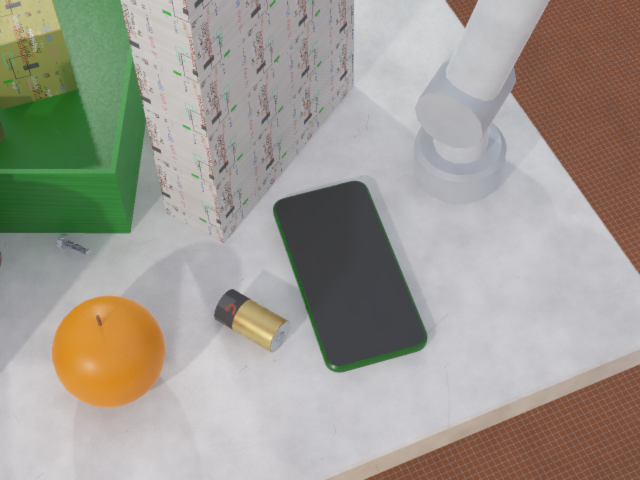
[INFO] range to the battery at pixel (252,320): 0.882 metres
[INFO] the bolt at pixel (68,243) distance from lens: 0.946 metres
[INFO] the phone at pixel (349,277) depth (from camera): 0.921 metres
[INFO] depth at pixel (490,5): 0.805 metres
